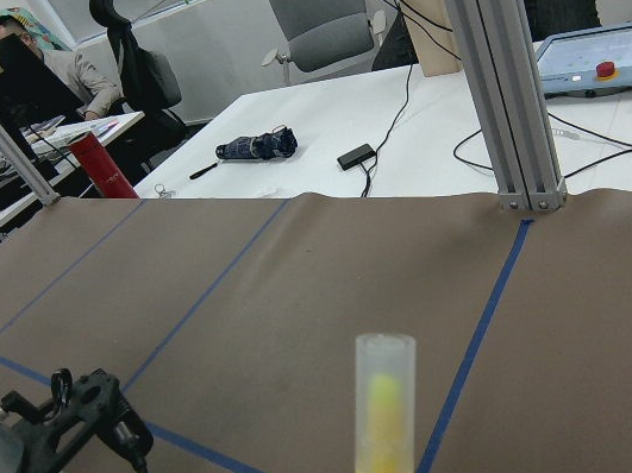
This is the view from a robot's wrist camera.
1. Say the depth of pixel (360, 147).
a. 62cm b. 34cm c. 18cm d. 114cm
d. 114cm
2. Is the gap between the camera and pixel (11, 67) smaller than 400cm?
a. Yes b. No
a. Yes
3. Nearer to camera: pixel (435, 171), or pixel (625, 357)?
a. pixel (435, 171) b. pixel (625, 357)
b. pixel (625, 357)
